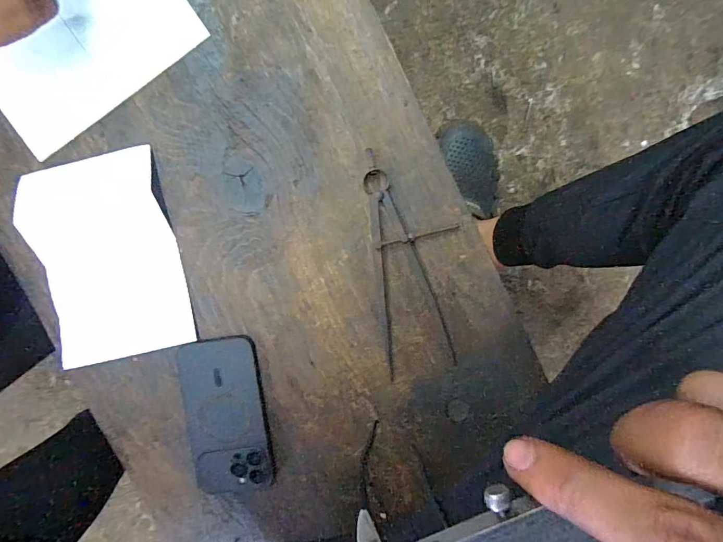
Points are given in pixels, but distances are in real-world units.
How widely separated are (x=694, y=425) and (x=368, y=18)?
0.43m

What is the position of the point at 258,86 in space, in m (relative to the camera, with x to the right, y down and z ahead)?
(-0.106, -0.190, 0.424)

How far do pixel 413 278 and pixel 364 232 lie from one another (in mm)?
70

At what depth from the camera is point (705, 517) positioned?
93 millimetres

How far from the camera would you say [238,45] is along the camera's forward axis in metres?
0.42

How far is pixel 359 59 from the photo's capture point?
0.42 metres

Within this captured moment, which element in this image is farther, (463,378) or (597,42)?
(597,42)

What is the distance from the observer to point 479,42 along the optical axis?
2.306ft

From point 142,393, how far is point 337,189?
308 mm

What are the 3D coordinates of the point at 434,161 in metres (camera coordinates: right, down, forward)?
(0.075, -0.112, 0.422)

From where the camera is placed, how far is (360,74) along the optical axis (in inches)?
16.45

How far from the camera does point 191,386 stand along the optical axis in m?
0.44

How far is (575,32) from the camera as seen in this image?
70.6 centimetres

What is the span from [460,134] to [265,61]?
0.35 meters

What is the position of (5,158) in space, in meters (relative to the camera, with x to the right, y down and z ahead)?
(-0.376, -0.119, 0.435)

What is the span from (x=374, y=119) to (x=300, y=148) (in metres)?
0.08

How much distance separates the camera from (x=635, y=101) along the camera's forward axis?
0.71 meters

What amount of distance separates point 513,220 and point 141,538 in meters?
0.56

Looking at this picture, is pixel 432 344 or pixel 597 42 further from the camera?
pixel 597 42

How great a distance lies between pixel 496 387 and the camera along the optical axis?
43.9 centimetres

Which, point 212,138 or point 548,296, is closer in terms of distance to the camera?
point 212,138
